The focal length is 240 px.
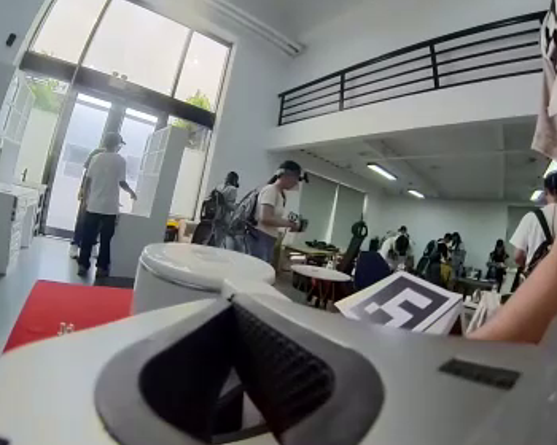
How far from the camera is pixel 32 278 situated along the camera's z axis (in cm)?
127.6

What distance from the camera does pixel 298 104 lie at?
12.964ft

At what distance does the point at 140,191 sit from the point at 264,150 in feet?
7.774

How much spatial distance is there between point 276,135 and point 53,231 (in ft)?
12.684

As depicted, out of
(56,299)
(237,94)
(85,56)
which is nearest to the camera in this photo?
(56,299)

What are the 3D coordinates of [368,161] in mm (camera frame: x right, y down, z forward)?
(1718, -1104, 4455)

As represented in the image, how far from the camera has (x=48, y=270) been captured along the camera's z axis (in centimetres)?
151.6

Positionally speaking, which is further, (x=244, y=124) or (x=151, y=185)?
(x=244, y=124)

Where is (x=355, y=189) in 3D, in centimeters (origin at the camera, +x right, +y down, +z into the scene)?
(191.4, -76.8, 596.7)

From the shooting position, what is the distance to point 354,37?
3.087 metres

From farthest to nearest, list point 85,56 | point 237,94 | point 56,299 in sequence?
point 237,94
point 85,56
point 56,299

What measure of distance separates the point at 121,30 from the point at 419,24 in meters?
4.206

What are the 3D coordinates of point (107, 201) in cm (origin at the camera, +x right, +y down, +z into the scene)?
(-158.6, -16.1, 187.1)

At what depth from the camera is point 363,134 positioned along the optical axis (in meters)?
3.002

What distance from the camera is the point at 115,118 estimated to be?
266.0 cm

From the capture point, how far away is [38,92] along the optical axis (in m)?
1.847

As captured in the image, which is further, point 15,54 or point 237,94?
point 237,94

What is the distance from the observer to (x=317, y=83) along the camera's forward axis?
363.1cm

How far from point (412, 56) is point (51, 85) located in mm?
4813

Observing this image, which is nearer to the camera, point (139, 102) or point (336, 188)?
point (139, 102)

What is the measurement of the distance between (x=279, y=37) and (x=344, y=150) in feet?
7.893

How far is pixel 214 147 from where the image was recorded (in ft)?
11.417

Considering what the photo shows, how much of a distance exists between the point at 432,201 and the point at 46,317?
6.495 meters
